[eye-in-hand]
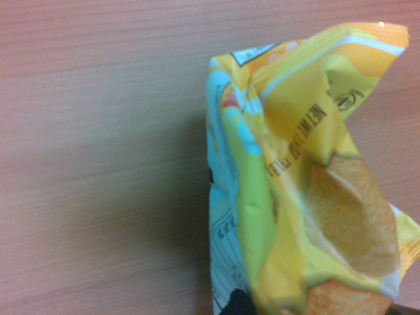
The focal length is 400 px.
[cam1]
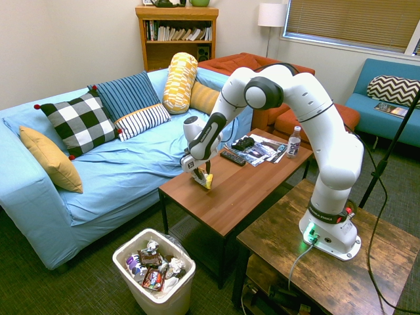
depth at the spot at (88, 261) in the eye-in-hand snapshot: 149 mm
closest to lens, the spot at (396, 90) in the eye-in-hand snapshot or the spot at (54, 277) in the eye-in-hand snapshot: The spot at (54, 277) in the eye-in-hand snapshot
